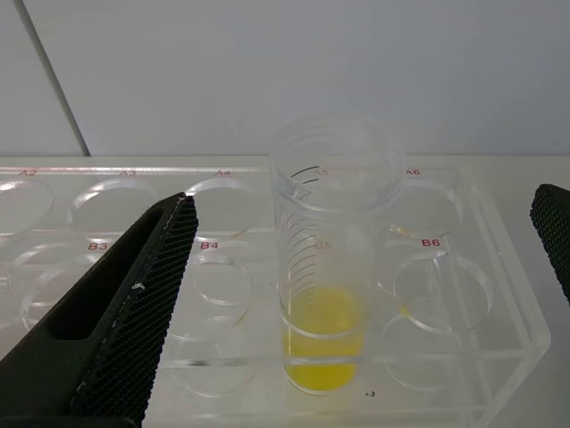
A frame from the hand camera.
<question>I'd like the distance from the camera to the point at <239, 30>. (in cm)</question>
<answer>24.2</answer>
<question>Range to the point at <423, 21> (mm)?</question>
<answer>233</answer>
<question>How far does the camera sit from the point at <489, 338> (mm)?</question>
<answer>198</answer>
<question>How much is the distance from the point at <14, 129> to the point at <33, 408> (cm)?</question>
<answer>27.2</answer>
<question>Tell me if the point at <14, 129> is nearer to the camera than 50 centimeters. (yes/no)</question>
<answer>Yes</answer>
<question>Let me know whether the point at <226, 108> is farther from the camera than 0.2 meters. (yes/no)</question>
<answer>Yes</answer>
